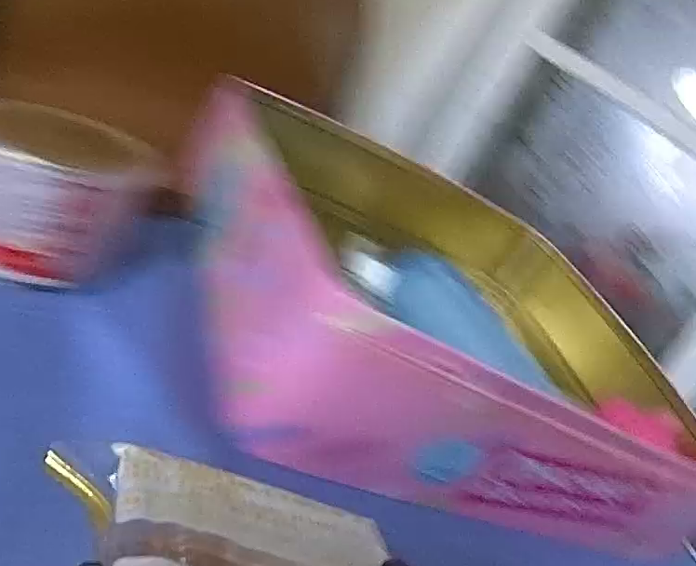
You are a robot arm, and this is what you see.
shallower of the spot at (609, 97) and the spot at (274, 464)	The spot at (274, 464)
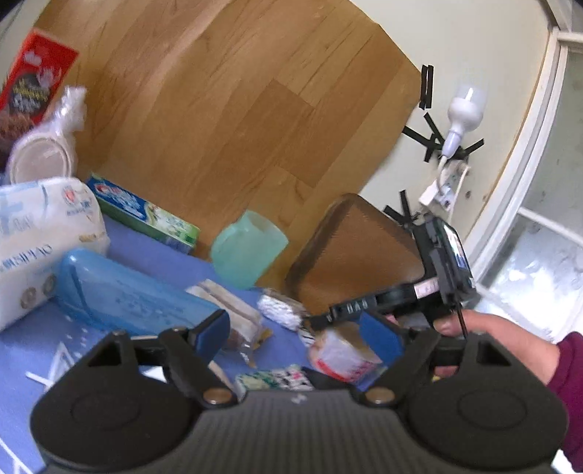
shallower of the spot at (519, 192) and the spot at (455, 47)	The spot at (455, 47)
